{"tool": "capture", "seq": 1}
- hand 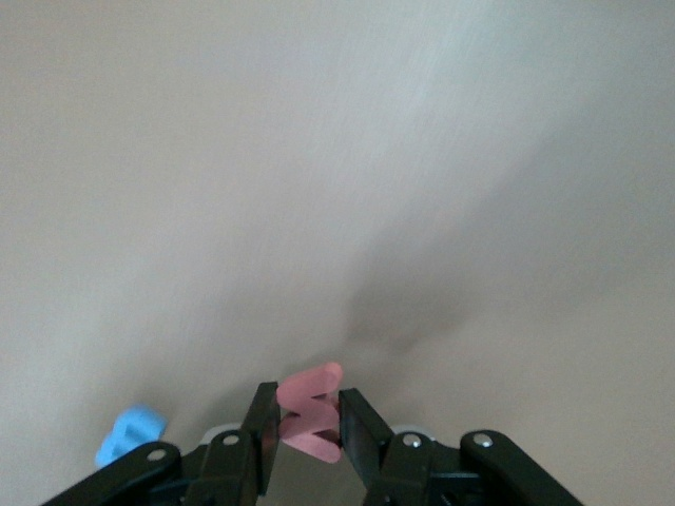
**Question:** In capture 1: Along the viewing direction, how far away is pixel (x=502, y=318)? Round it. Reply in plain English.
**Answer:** The camera is 21 cm from pixel (x=502, y=318).

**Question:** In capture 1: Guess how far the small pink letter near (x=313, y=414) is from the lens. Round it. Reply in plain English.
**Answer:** The small pink letter near (x=313, y=414) sits about 15 cm away.

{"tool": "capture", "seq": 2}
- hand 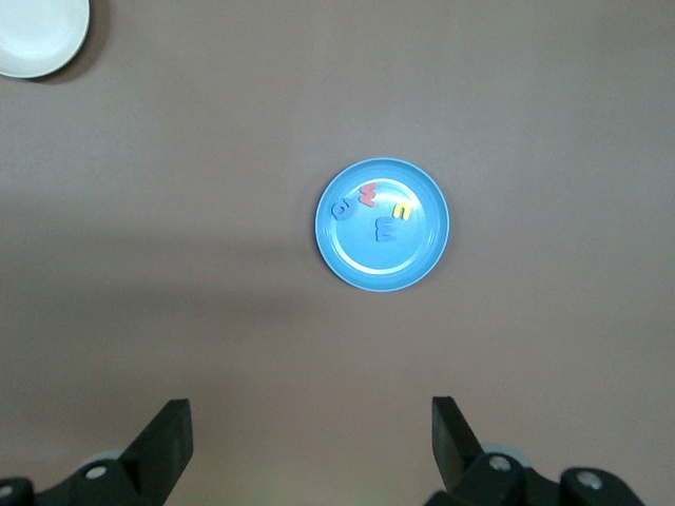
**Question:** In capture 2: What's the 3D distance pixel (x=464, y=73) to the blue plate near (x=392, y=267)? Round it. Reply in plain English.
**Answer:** Close to 30 cm.

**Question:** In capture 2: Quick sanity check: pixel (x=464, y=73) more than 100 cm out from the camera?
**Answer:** No.

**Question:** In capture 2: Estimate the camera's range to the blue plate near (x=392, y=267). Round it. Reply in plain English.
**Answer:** 62 cm, roughly.

